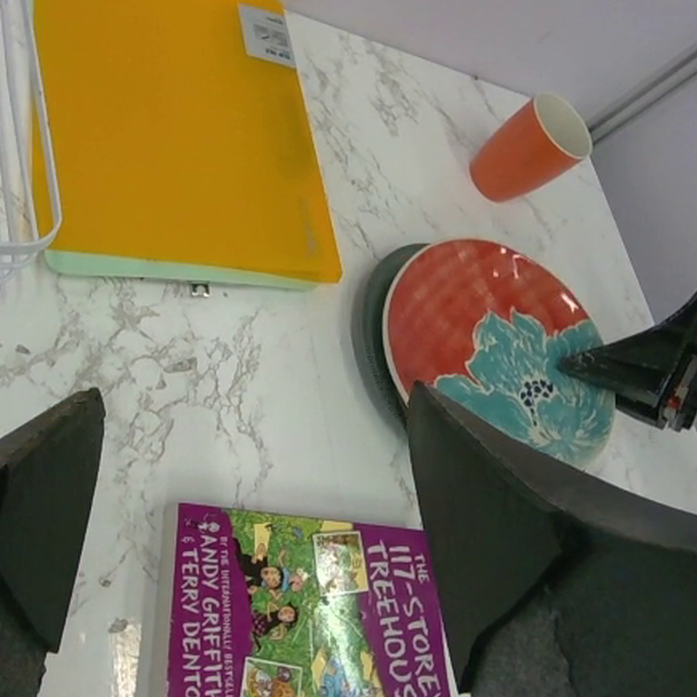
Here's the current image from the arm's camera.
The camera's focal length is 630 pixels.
Question: If the purple book and the orange folder were both pushed leftward across the camera's view, which of the orange folder or the purple book would be in the lead?
A. the orange folder
B. the purple book
Answer: A

Question: Which side edge of the image does the orange mug manage to be nearer to than the orange folder, left or right?
A. left
B. right
Answer: B

Question: Which side of the frame, right or left, would you cut away to lose the purple book while keeping the orange mug?
A. left
B. right
Answer: A

